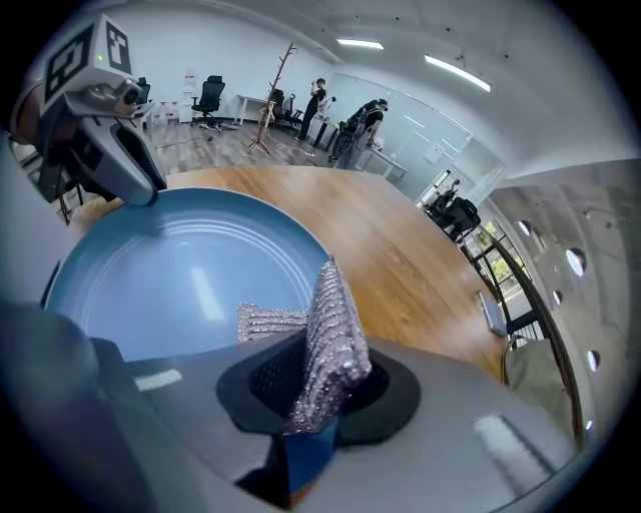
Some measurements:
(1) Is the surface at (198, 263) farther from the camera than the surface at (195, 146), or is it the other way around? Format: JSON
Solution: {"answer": "surface at (195, 146)"}
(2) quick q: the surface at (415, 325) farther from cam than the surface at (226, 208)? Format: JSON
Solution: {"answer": true}
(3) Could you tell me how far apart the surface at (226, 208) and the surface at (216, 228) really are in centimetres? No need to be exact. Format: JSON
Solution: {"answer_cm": 2}
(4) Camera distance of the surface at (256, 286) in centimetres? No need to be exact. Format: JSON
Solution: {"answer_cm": 13}
